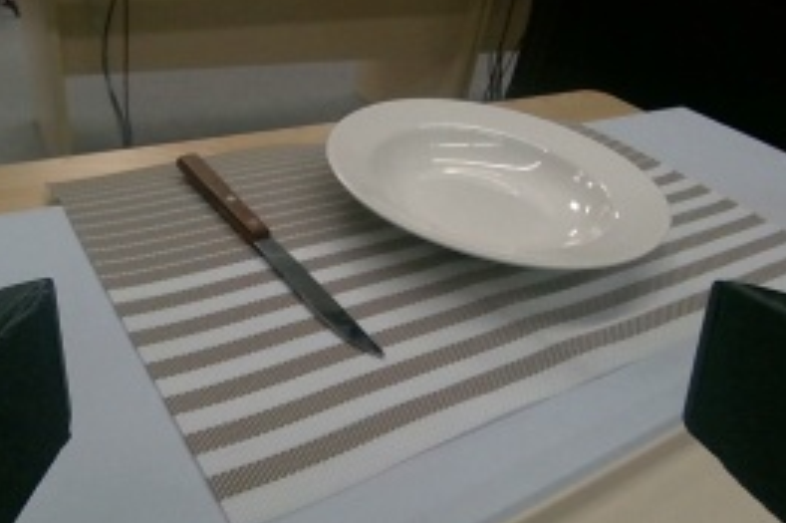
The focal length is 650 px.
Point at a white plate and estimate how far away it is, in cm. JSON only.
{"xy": [476, 174], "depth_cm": 46.1}
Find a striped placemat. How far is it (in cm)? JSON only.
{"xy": [300, 413], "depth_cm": 27.5}
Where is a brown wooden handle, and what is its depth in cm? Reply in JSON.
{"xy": [204, 180], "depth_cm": 40.7}
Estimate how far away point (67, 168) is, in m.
0.464
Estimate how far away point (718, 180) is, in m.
0.513
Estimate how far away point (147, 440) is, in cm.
25.6
